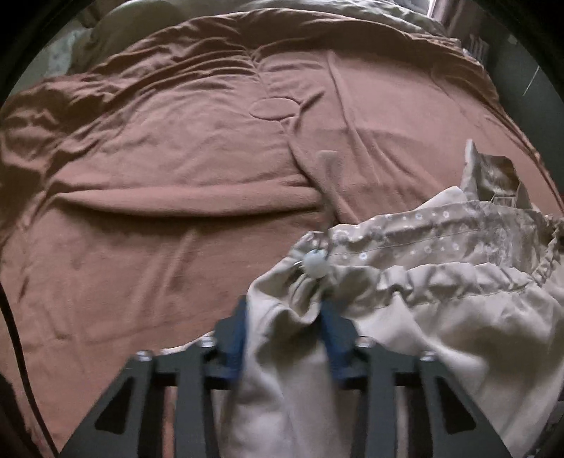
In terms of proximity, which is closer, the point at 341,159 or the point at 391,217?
the point at 391,217

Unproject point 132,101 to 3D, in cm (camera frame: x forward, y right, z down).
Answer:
(21.9, -23.4, -22.2)

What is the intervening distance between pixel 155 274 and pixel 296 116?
19.5 cm

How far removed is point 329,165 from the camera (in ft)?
0.54

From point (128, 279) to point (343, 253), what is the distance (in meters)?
0.15

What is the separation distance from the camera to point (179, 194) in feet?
0.48

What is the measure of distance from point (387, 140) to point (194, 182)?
0.595 ft

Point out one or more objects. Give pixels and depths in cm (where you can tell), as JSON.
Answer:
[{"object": "white cord stopper", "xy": [315, 265]}, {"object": "pale duvet", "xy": [352, 11]}, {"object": "brown bedspread", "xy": [176, 158], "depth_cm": 17.1}, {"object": "large beige garment", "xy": [440, 317], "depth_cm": 10.2}]

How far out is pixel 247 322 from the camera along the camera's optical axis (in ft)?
0.31

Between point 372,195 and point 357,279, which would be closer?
point 357,279

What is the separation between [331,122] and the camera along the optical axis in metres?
0.19

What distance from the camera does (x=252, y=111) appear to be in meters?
0.20

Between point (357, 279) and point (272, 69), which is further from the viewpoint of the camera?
point (272, 69)

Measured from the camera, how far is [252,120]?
0.631 feet

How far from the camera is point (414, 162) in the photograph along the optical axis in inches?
6.55

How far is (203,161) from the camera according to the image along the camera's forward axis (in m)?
0.17

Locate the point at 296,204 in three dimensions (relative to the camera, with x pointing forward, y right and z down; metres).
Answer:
(0.148, 0.009, -0.028)

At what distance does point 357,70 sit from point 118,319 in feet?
1.41
